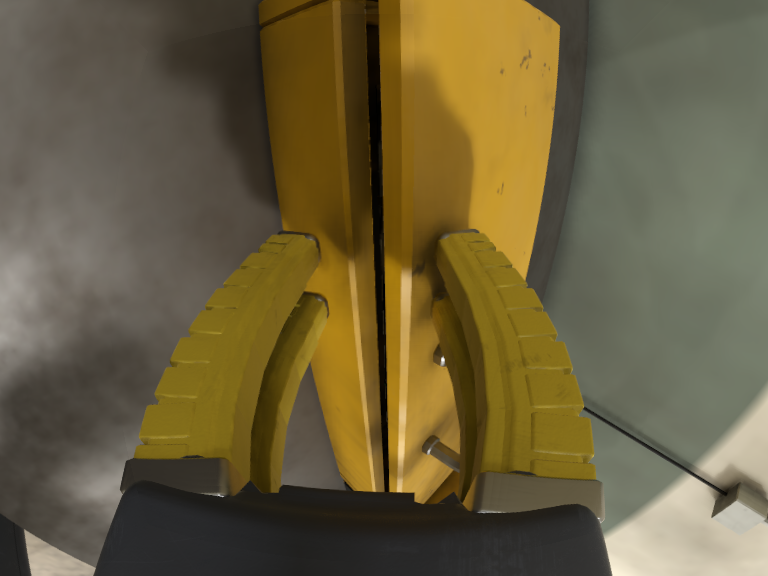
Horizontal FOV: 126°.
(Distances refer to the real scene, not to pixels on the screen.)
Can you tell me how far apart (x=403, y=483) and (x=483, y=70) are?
10.82 inches

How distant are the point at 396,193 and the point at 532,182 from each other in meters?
0.130

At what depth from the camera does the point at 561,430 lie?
6.1cm

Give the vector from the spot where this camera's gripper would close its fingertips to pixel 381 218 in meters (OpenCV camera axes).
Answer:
(0.001, -0.044, 0.081)

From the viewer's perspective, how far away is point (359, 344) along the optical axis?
0.185 metres

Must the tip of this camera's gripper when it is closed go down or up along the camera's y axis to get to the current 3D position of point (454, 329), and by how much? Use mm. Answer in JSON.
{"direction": "down", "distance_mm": 19}

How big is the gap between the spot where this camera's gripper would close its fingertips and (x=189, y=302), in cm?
11.3

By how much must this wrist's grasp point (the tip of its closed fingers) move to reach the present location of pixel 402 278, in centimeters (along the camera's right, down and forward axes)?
(1.0, -0.1, -1.3)

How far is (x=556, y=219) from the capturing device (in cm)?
51.9

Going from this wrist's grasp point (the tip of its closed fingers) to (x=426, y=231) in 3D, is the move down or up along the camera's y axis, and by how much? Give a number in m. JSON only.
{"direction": "up", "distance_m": 0.019}

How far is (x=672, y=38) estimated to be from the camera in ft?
0.893

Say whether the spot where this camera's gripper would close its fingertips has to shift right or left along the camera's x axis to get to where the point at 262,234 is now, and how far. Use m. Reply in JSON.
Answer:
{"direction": "left", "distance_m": 0.068}

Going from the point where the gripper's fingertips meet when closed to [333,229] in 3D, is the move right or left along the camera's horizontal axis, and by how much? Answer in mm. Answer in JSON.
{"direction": "left", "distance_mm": 20}

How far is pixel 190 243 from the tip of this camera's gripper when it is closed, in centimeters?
10.4

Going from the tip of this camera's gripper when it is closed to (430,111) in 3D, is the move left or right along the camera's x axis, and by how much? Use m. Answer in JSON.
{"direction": "right", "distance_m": 0.018}

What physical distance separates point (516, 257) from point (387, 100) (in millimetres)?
163

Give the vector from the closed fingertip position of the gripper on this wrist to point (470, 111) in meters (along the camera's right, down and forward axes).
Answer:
(0.036, -0.066, -0.026)

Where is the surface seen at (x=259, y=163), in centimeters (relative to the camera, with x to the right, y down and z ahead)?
(-6.7, -6.7, 17.3)

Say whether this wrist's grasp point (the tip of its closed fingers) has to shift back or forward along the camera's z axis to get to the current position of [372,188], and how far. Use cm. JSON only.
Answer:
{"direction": "forward", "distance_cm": 6.9}

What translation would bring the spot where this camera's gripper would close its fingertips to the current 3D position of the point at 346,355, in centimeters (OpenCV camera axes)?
(-2.0, 4.2, 5.5)
